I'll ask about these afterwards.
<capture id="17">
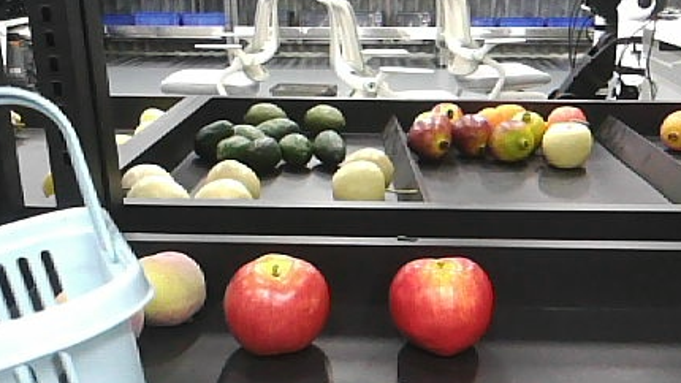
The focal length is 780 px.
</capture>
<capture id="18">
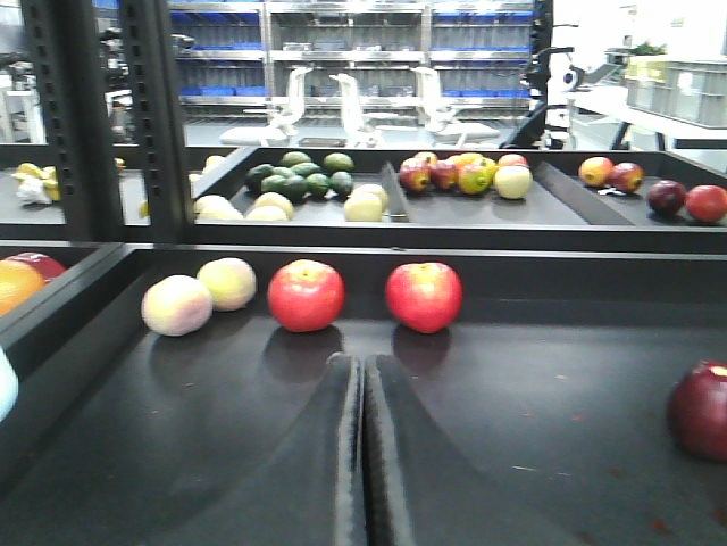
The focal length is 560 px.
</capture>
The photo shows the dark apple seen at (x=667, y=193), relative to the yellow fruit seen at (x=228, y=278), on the right.
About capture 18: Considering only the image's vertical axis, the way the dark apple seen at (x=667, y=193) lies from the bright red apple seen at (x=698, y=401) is up.
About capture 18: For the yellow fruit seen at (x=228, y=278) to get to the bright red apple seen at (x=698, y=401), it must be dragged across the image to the right.
